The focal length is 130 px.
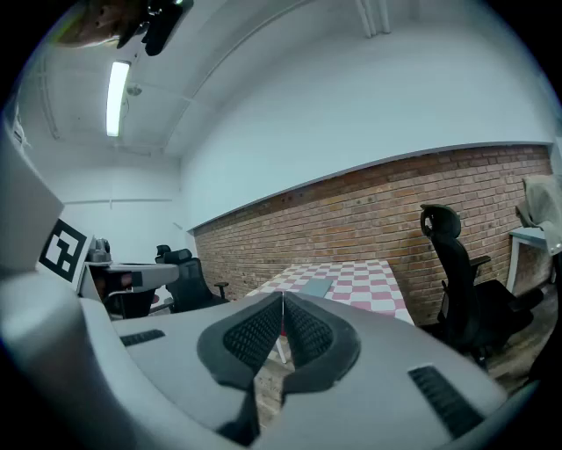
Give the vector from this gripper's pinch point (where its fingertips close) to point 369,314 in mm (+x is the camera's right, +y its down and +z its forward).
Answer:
(61, 3, -42)

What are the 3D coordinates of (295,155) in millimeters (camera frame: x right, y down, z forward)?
(99, -556, 988)

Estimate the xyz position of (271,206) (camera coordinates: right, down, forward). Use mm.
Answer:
(-114, -186, 1321)

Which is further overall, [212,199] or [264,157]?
[212,199]

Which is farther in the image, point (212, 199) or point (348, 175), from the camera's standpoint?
point (212, 199)

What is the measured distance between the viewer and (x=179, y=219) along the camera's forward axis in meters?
2.355

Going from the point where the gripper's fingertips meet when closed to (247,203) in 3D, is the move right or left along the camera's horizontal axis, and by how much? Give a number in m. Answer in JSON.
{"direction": "left", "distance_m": 0.358}

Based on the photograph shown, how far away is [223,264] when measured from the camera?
6.240 feet

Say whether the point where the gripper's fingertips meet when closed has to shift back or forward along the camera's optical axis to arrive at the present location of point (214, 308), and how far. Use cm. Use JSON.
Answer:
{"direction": "back", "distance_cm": 3.4}

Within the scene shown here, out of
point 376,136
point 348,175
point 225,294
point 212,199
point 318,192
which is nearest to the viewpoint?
point 376,136

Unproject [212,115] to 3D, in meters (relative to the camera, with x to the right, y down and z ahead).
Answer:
(-1.126, -1.750, 1.626)

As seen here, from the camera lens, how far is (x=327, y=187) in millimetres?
1015

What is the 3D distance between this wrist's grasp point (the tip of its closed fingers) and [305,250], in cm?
108.8

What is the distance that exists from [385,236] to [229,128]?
6.598 ft

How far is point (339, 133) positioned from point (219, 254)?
6.911 ft

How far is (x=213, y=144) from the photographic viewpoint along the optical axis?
1616mm

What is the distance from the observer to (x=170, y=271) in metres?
0.158

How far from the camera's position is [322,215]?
1054 millimetres

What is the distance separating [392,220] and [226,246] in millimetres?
1900

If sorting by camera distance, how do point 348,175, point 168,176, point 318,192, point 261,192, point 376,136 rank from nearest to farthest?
1. point 376,136
2. point 348,175
3. point 318,192
4. point 261,192
5. point 168,176

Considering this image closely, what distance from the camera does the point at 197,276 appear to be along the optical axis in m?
1.377

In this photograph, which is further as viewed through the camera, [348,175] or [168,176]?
[168,176]

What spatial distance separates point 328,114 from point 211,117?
1956mm

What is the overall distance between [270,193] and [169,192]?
8.315ft

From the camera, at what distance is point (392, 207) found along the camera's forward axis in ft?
2.528

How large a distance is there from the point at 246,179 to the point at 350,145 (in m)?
0.993

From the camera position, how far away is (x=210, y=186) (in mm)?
1697
